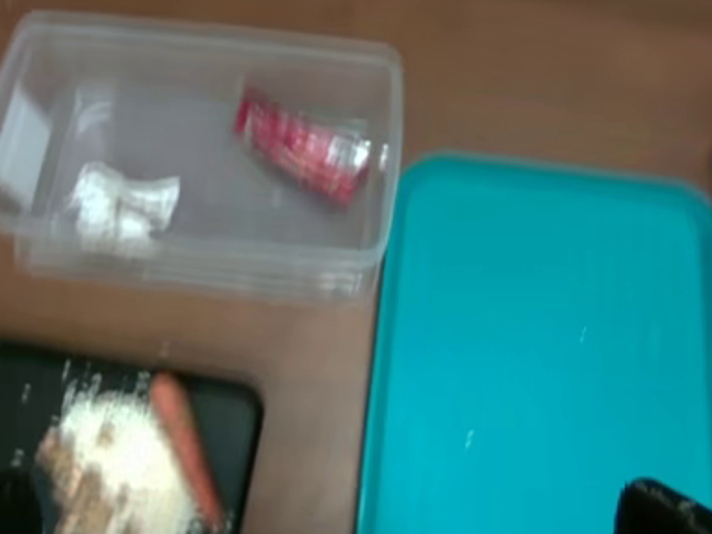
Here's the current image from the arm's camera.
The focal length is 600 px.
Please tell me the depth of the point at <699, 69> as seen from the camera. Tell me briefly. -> About 0.642 m from the camera.
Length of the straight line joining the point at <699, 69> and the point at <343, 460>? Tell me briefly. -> approx 0.538 m
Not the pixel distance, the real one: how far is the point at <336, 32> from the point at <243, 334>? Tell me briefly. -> Looks like 0.327 m.
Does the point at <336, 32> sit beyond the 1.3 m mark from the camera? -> No.
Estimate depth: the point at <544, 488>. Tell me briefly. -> Approximately 0.488 m.
